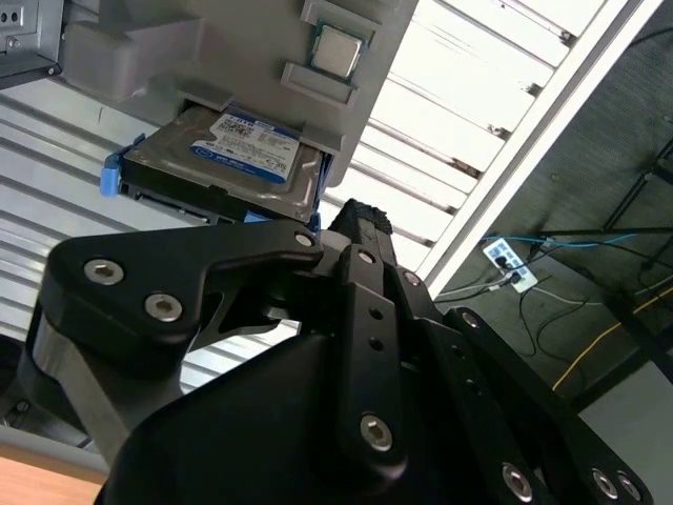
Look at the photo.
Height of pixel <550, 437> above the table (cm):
29.9
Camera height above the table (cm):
35.5
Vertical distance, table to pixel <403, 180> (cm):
0.0
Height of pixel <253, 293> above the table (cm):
27.2
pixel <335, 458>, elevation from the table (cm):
32.0
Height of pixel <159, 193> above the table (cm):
15.6
